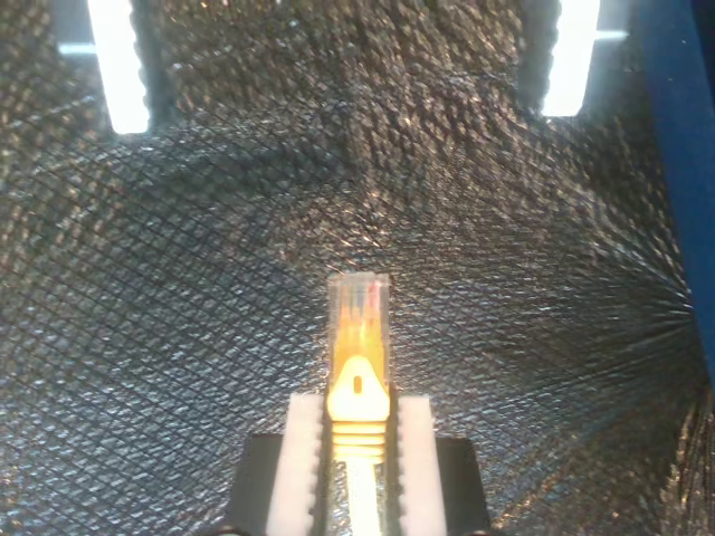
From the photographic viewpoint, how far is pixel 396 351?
1.428 ft

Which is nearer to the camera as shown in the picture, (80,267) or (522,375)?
(80,267)

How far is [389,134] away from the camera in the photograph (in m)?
0.438

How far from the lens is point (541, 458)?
43.9 centimetres

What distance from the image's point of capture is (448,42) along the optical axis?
44.3 cm

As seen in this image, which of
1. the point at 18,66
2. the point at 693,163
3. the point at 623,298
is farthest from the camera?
the point at 693,163

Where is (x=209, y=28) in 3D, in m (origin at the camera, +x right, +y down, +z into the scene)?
(-0.095, -0.145, 0.419)

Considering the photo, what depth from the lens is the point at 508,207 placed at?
44.9 cm

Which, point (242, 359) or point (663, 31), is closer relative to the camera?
point (242, 359)

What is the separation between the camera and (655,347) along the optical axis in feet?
1.507

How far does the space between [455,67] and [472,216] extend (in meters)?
0.097

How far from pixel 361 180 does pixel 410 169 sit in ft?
0.108

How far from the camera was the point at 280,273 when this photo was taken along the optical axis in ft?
1.399

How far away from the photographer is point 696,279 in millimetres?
480

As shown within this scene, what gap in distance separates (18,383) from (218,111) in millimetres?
202

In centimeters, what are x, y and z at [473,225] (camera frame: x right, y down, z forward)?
(7.0, -2.7, 44.5)

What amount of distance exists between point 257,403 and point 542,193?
0.751 feet
